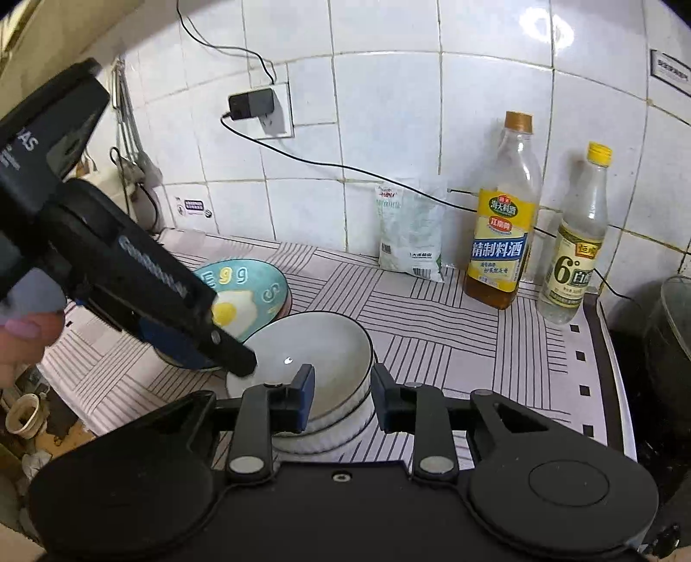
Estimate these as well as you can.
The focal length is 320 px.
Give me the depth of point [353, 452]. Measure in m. Around 0.278 m.
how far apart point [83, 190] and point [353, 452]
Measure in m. approx 0.288 m
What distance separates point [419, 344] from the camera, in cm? I'd say 38.2 cm.
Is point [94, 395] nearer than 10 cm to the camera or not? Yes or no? No.
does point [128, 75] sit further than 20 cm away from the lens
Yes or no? Yes.
